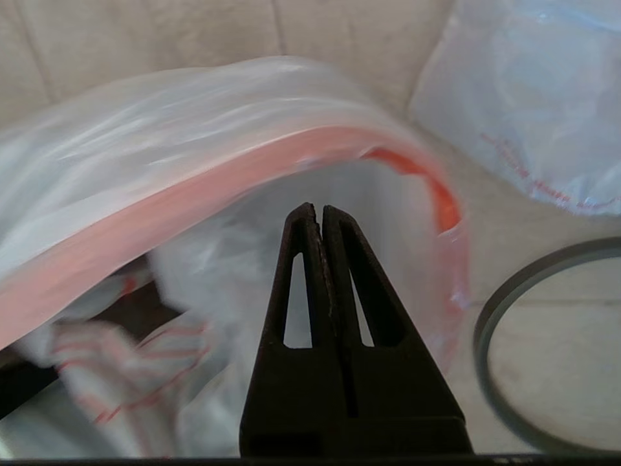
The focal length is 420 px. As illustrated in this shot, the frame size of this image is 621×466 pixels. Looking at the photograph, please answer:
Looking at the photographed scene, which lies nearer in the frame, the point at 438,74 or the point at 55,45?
the point at 438,74

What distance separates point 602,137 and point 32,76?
0.601m

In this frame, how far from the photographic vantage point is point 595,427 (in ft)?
1.492

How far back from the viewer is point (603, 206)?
277 millimetres

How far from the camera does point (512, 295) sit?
0.422m

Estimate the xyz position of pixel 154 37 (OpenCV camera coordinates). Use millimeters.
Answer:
(-170, -213, 440)

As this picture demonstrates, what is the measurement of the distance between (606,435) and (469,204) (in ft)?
0.973

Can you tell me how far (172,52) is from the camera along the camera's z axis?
43.9cm

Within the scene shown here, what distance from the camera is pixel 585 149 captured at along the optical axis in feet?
0.866

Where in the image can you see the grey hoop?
(519, 305)

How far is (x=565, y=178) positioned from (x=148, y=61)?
418mm

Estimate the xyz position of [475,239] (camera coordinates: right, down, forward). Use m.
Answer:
(0.164, 0.007, 0.423)

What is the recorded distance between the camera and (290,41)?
1.317 ft

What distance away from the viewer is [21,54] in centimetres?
49.9

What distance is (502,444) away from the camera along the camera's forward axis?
1.628 ft

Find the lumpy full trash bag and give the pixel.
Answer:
[570,116]

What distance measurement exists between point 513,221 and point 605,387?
20.3 cm
